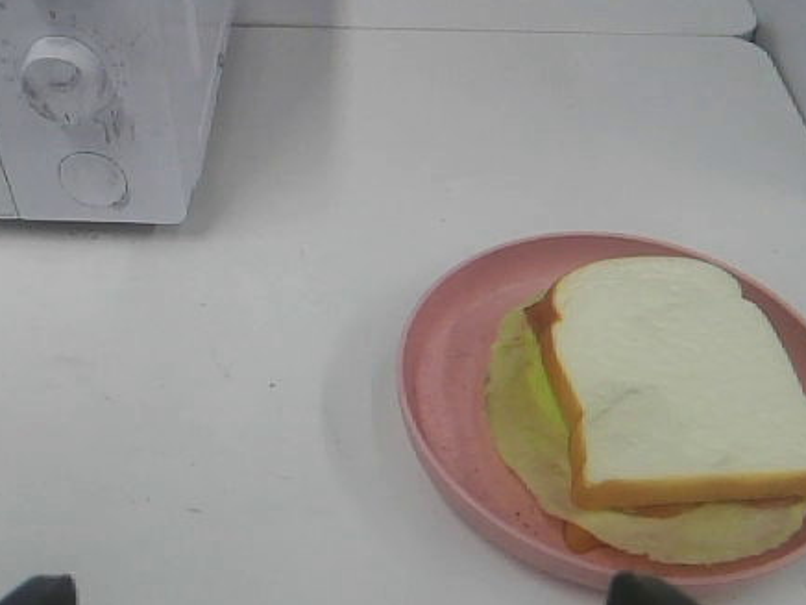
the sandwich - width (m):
0.128
